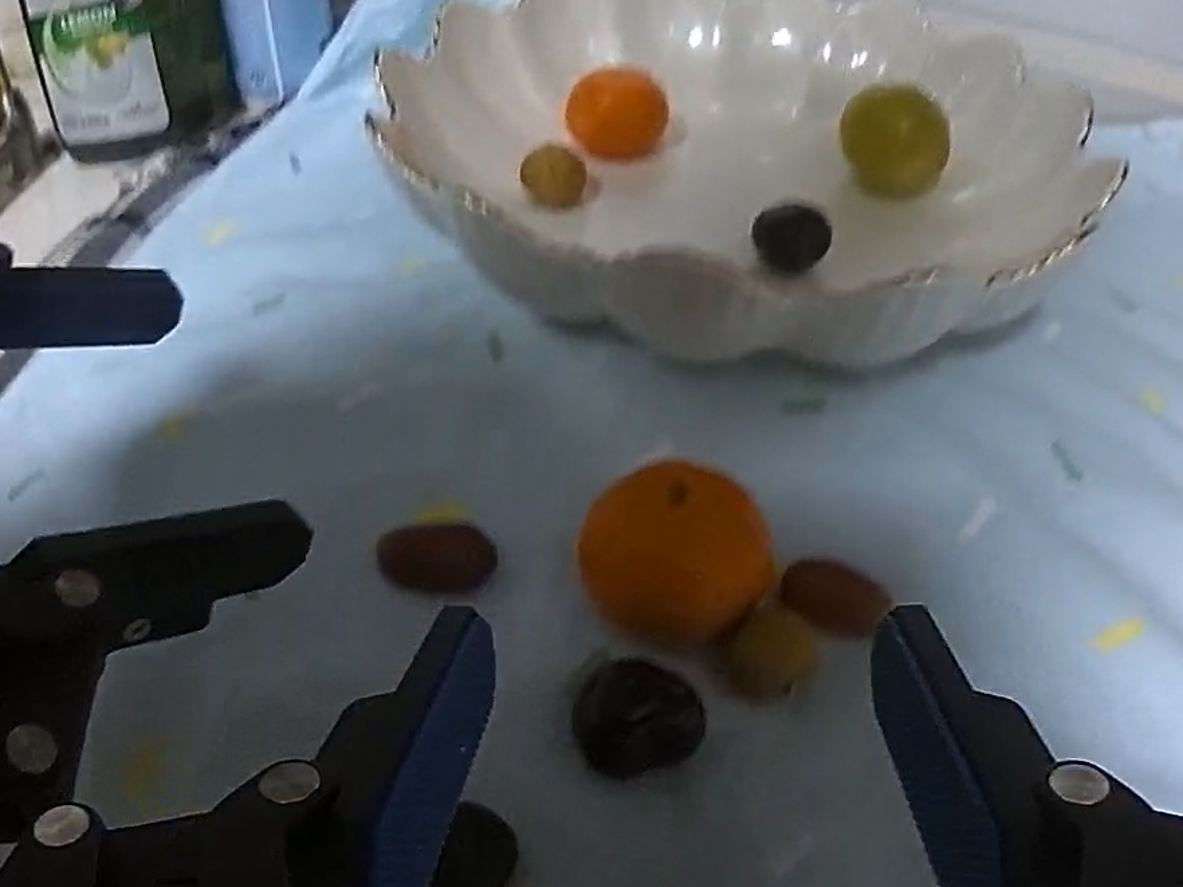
Pushing the white scalloped bowl at pixel 755,65 to the large orange fruit at pixel 673,554 moves it, in depth from the camera, closer
the on-screen vertical direction for getting the large orange fruit at pixel 673,554 to the white scalloped bowl at pixel 755,65 is up
